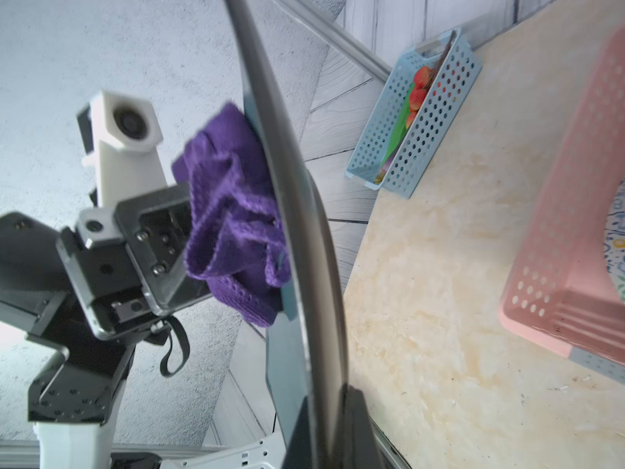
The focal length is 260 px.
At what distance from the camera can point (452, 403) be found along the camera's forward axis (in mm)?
335

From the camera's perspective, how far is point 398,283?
0.494 m

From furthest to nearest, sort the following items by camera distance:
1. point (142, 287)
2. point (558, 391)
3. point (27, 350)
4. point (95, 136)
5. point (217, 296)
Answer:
1. point (27, 350)
2. point (558, 391)
3. point (95, 136)
4. point (142, 287)
5. point (217, 296)

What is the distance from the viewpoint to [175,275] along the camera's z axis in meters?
0.145

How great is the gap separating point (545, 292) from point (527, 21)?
0.423 meters

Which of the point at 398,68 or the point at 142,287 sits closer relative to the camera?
the point at 142,287

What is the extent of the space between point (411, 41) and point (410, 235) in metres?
0.394

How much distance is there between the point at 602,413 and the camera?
21.9 cm

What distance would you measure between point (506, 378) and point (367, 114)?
1.932 feet

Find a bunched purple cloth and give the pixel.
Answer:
[228, 211]

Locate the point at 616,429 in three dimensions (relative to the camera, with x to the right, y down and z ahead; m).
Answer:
(0.263, 0.156, 0.210)

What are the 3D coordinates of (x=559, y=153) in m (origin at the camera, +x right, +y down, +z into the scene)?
(0.239, -0.073, 0.249)

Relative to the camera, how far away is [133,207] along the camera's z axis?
0.150m

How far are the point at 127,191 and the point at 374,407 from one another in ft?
1.552

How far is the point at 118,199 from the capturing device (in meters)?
0.174

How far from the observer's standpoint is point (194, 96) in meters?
0.530

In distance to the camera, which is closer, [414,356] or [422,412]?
[422,412]

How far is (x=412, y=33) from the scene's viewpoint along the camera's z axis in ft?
1.844
